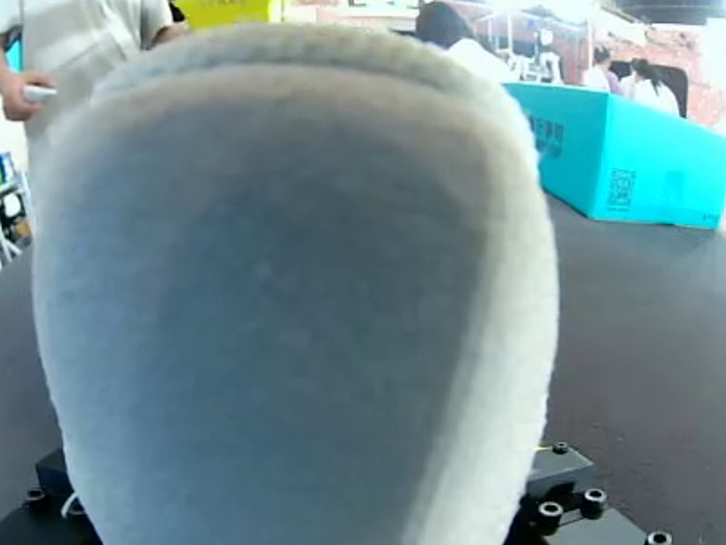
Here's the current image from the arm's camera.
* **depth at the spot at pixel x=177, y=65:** 3.7 cm
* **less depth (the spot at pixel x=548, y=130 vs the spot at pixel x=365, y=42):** the spot at pixel x=365, y=42
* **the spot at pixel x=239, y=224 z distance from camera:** 3.5 cm
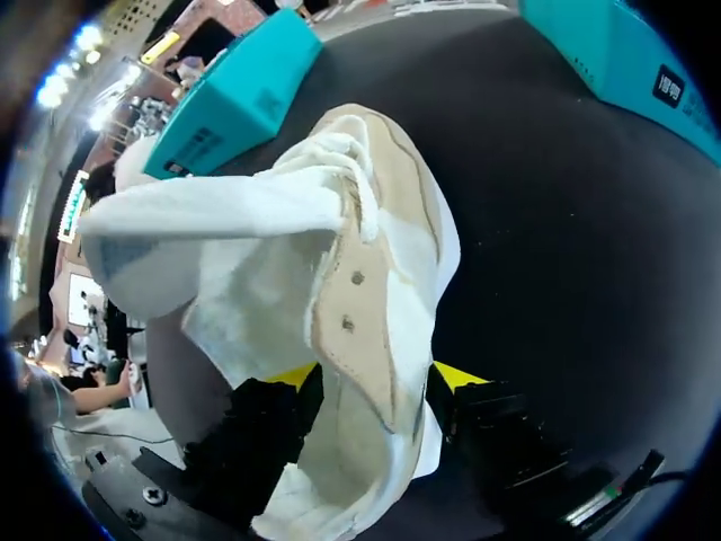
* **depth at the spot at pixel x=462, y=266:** 15.3 cm
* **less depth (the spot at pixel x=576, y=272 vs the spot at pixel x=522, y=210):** the spot at pixel x=576, y=272
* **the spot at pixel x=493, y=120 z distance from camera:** 15.6 cm
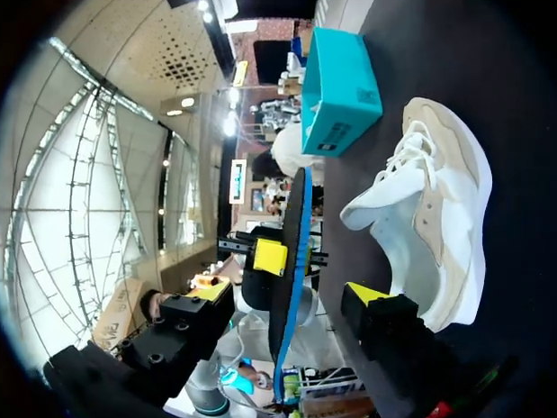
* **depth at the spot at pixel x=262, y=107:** 410.1 cm
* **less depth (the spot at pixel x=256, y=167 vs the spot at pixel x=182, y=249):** the spot at pixel x=256, y=167
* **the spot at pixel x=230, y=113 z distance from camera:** 616.7 cm
